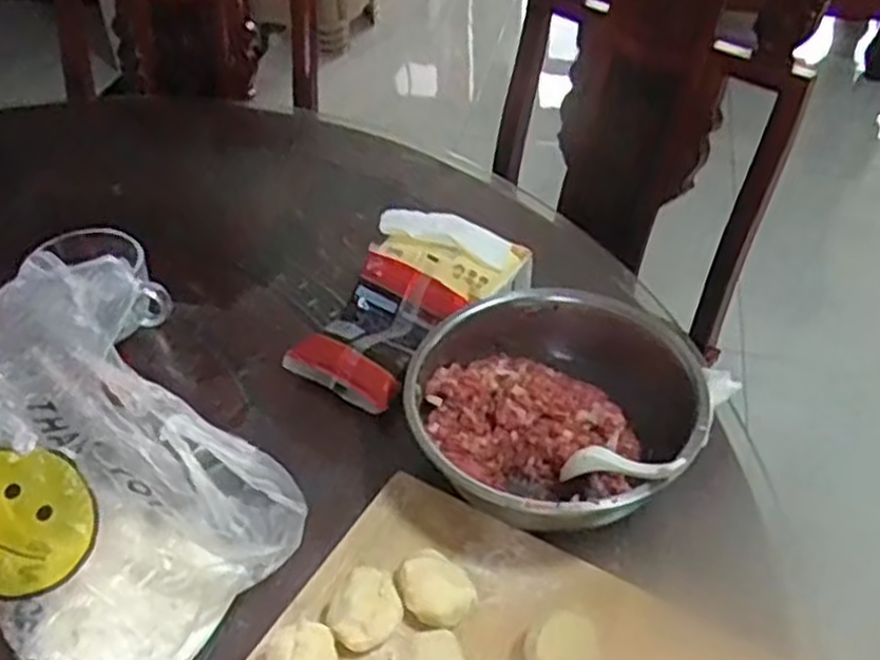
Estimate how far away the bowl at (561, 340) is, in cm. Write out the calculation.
Opposite edges: (402, 407), (713, 407)
True span ≈ 24.4 cm
Apparent span = 713 - 402 = 311 px
Focal length ≈ 840 px
Distance from the camera = focal length * true span / apparent span = 840 * 24.4 / 311 = 65.9 cm
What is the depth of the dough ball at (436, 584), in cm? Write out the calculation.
Opposite edges: (404, 560), (463, 619)
True span ≈ 5.7 cm
Apparent span = sqrt((463 - 404)^2 + (619 - 560)^2) = 83 px
Distance from the camera = focal length * true span / apparent span = 840 * 5.7 / 83 = 57.7 cm
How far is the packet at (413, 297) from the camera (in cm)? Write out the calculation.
Opposite edges: (474, 222), (348, 403)
True span ≈ 20.3 cm
Apparent span = sqrt((474 - 348)^2 + (403 - 222)^2) = 221 px
Distance from the camera = focal length * true span / apparent span = 840 * 20.3 / 221 = 77.2 cm
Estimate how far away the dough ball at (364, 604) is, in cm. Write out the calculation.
Opposite edges: (391, 574), (341, 645)
True span ≈ 5.8 cm
Apparent span = sqrt((391 - 341)^2 + (645 - 574)^2) = 87 px
Distance from the camera = focal length * true span / apparent span = 840 * 5.8 / 87 = 56.0 cm
